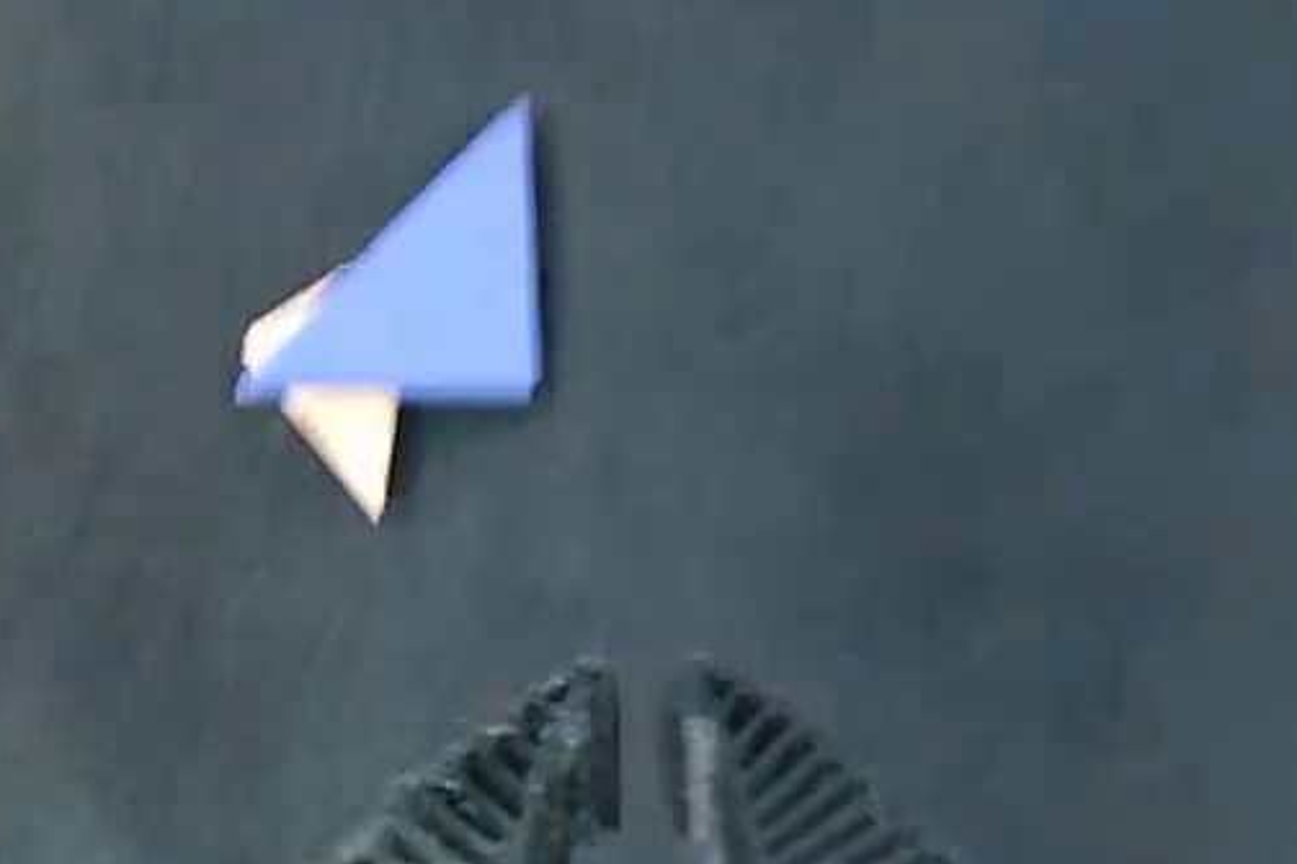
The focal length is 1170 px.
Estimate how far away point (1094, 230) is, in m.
0.223
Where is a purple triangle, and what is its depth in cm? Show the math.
Location: (431, 313)
Opposite edges: (372, 241), (527, 396)
Size in the image = sqrt((527 - 372)**2 + (396 - 241)**2) = 219 px
Physical size ~ 3.6 cm
Depth = focal length * physical size / size in the image = 1170 * 3.6 / 219 = 19.2 cm
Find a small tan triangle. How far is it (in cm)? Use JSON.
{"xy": [349, 421], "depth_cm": 19.3}
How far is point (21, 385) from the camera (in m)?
0.190
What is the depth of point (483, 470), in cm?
20.4
